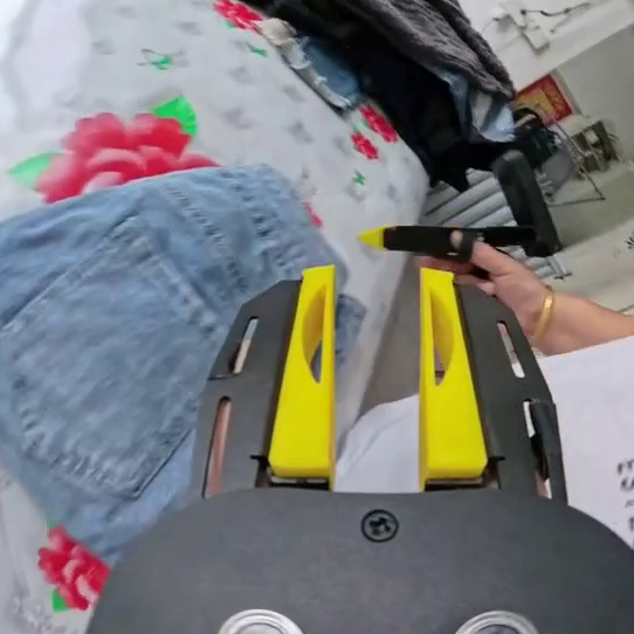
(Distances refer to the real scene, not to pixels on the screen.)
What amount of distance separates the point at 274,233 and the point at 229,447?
21.1 cm

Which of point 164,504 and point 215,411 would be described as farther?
point 164,504

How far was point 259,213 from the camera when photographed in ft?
0.833

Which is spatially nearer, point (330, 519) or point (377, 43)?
point (330, 519)

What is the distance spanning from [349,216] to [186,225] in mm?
261

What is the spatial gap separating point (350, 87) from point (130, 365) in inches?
25.14

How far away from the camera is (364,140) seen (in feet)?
1.791

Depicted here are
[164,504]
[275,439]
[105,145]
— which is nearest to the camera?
[275,439]

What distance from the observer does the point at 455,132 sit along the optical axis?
639mm

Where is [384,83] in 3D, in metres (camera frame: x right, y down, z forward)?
(0.131, -0.521, 0.607)

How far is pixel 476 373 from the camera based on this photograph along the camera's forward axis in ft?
0.251

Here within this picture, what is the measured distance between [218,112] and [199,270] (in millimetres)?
246

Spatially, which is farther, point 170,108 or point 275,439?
point 170,108

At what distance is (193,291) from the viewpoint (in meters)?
0.211

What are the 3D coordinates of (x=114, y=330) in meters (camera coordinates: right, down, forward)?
(-0.121, 0.011, 0.180)

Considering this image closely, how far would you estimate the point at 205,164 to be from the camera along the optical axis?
304 millimetres

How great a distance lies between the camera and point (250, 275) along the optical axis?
9.45 inches

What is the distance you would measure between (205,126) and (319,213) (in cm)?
16.9

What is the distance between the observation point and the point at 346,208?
427mm

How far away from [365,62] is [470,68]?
0.243 meters

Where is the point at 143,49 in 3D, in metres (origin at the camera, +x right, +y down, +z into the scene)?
(-0.237, -0.311, 0.297)

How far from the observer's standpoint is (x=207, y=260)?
0.711 feet

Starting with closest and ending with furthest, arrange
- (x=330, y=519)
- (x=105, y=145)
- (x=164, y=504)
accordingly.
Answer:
(x=330, y=519) → (x=164, y=504) → (x=105, y=145)
